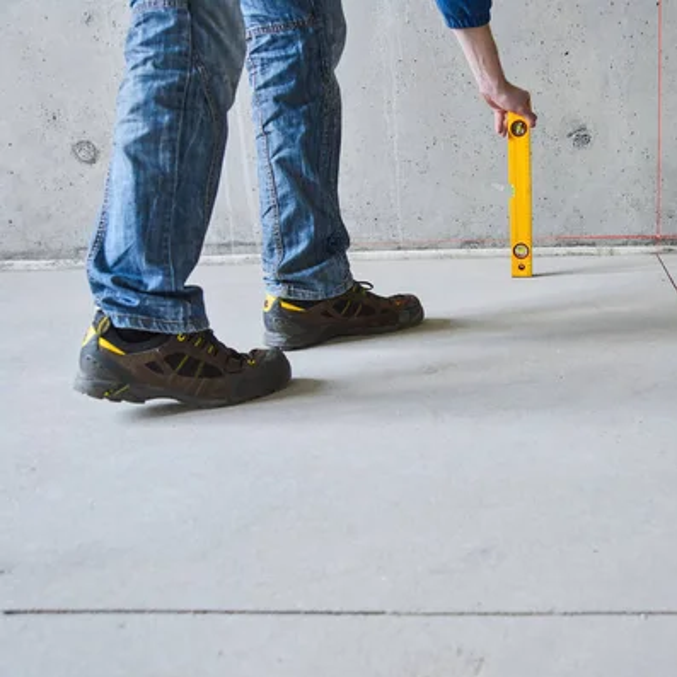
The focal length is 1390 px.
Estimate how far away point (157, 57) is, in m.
1.824
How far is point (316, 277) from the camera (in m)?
2.225
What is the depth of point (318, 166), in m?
2.220
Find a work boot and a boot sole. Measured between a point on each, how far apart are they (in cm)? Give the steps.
Work boot: pixel (174, 369), depth ≈ 190.9 cm
Boot sole: pixel (152, 394), depth ≈ 191.2 cm
Difference in the image plane ≈ 4.7 cm
Depth difference = 191.2 − 190.9 = 0.3 cm
Distance = √(difference in the image plane² + depth difference²) = √(4.7² + 0.3²) = 4.7 cm
